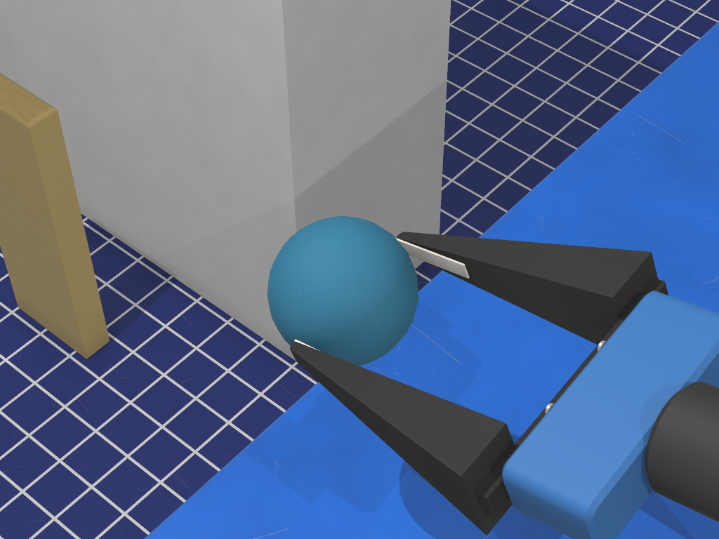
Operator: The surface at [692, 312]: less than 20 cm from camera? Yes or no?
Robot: No.
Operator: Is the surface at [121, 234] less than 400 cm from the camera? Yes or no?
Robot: Yes.
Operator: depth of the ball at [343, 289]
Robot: Approximately 56.5 cm.
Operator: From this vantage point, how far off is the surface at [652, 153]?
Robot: Approximately 82.9 cm.
